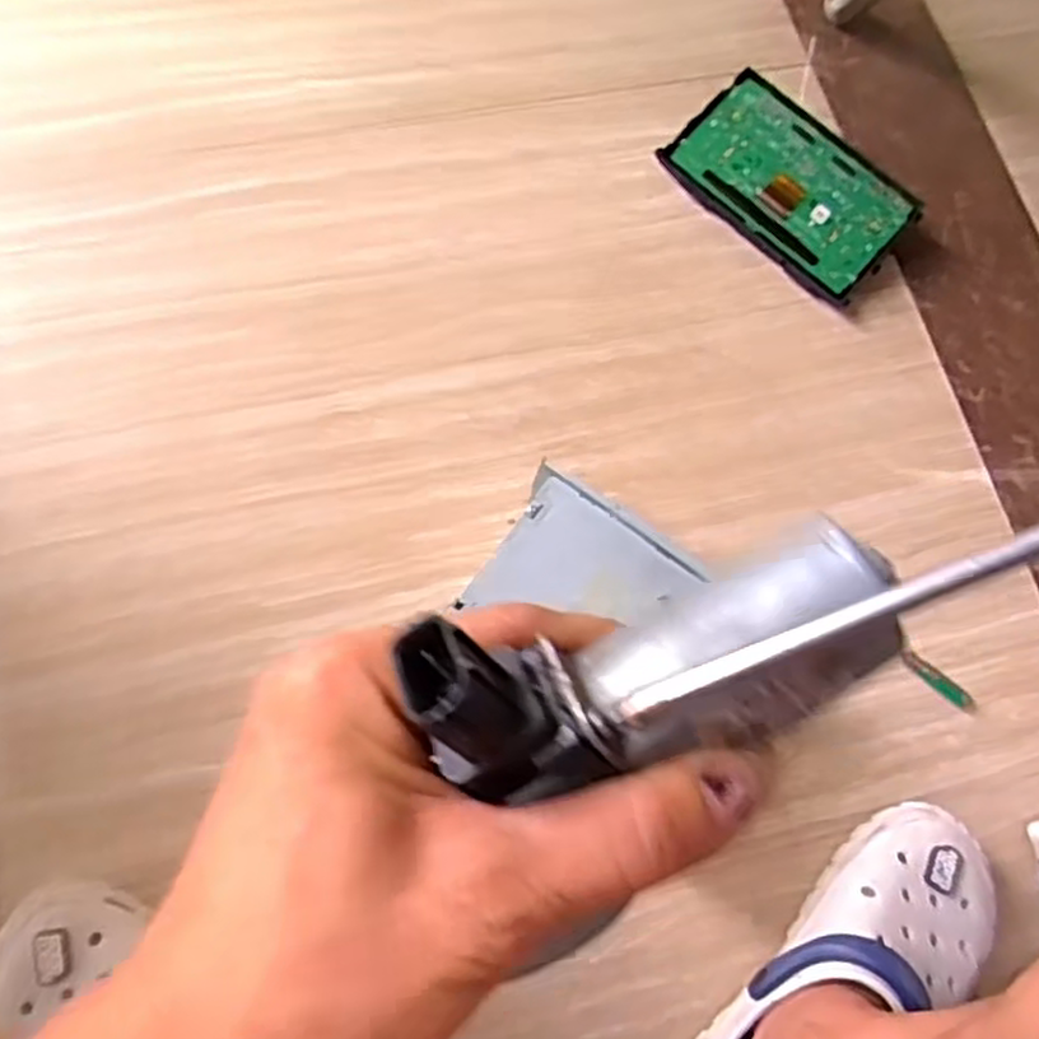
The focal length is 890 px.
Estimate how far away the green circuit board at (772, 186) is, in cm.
73.4
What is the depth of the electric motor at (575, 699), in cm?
17.8
